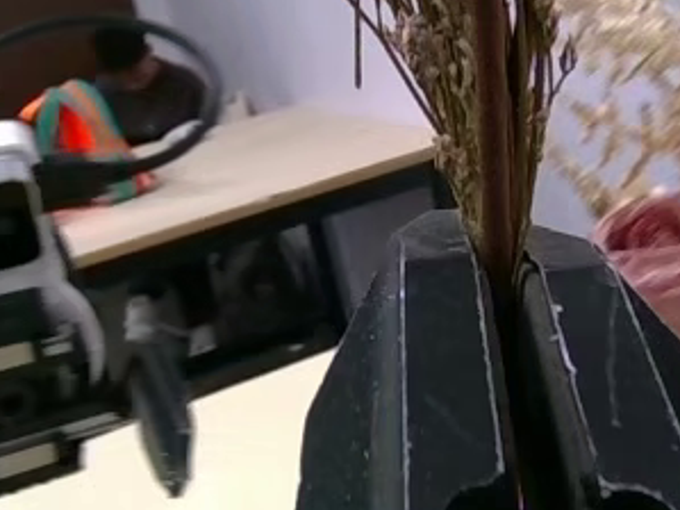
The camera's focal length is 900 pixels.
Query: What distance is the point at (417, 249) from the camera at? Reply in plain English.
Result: Approximately 8.0 cm.
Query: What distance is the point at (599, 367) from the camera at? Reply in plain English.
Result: Approximately 6.8 cm.
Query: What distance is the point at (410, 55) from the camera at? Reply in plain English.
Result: Approximately 8.3 cm.
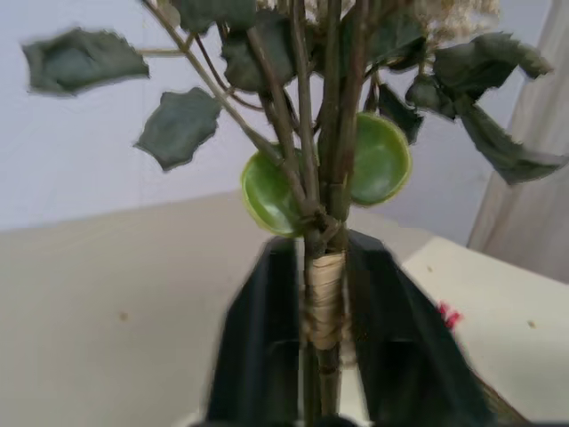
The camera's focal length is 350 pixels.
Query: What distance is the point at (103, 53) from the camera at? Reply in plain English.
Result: Approximately 8.8 cm.
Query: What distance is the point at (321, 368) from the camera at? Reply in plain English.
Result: Approximately 9.6 cm.
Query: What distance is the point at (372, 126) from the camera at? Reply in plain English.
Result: Approximately 9.7 cm.
